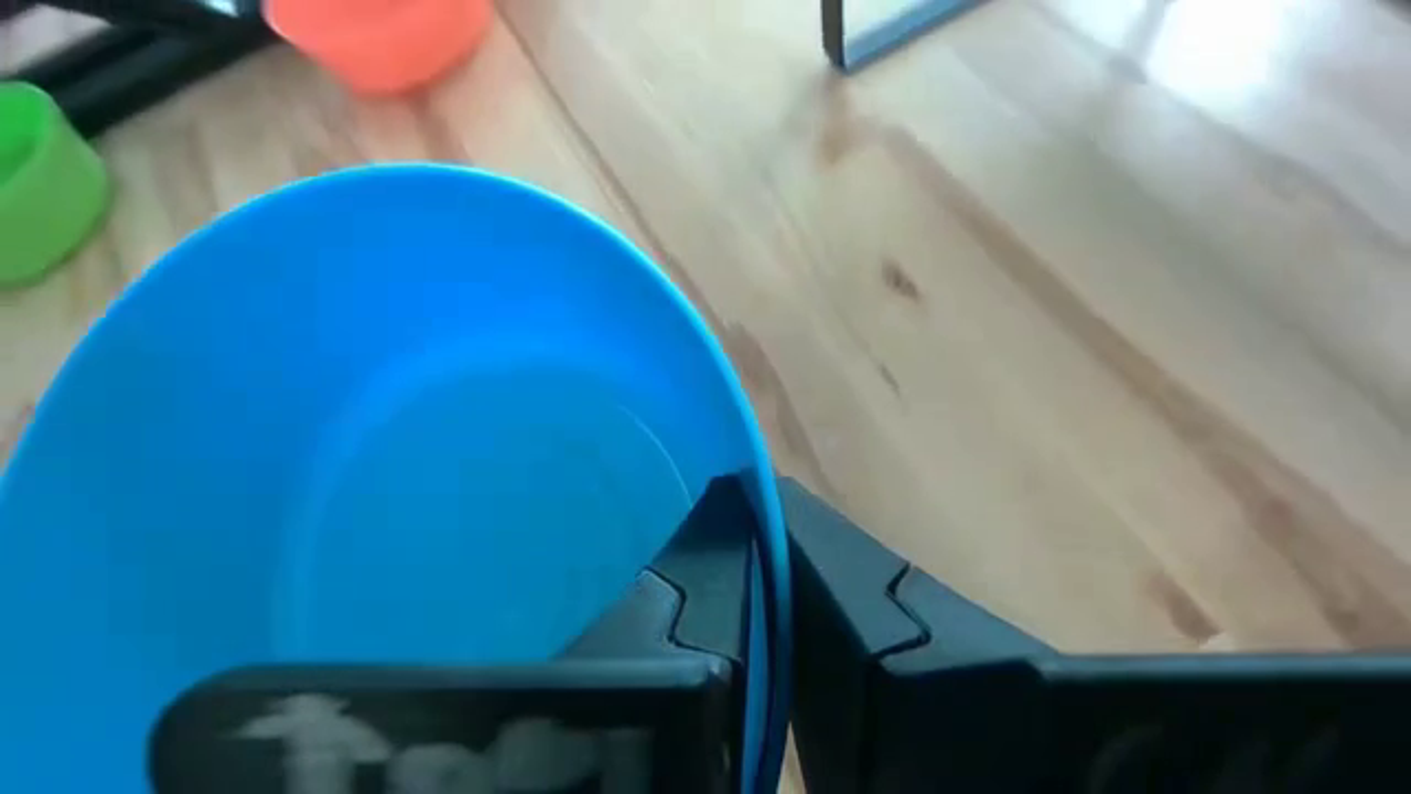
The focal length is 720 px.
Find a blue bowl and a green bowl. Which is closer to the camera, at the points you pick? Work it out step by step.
Blue bowl: at (393, 417), depth ≈ 14.1 cm
Green bowl: at (51, 166), depth ≈ 37.0 cm
Depths: 14.1 < 37.0
Closer: blue bowl
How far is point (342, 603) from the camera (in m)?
0.14
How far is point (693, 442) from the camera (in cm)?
12.6
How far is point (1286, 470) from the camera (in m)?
0.23
